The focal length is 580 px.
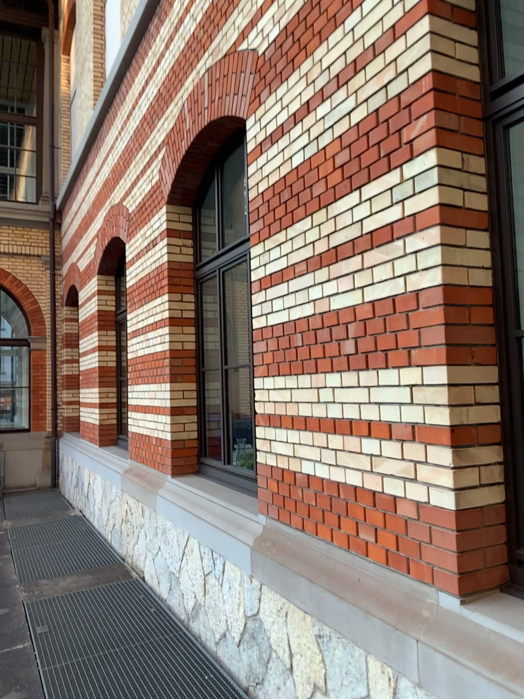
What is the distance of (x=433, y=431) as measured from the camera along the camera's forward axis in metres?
2.07

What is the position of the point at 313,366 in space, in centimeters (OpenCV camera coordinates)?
(25, 11, 275)

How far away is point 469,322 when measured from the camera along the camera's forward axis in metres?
2.07

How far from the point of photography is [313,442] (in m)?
2.76

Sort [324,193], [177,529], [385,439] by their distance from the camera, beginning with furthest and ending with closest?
[177,529], [324,193], [385,439]

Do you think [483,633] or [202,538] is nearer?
[483,633]

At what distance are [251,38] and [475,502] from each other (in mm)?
2872

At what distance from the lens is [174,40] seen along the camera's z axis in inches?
186

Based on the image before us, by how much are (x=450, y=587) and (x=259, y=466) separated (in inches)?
58.4

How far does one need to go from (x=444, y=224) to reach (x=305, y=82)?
123cm

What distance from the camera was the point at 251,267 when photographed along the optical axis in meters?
3.40

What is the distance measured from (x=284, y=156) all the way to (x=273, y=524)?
1.95m

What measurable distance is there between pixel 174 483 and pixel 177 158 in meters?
2.60

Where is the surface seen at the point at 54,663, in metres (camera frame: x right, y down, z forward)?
(-1.26, 1.96, 3.52)

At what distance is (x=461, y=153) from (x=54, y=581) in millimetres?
4675

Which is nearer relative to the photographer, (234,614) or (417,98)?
(417,98)

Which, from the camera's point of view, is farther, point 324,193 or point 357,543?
point 324,193

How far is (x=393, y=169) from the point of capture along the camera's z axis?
7.45ft

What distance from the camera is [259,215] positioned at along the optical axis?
3.32 metres

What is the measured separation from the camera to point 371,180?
7.84ft

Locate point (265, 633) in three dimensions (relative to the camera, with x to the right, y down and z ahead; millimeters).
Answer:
(20, 1511, 2998)

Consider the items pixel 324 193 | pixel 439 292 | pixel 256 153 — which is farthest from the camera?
pixel 256 153

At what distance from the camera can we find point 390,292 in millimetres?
2287
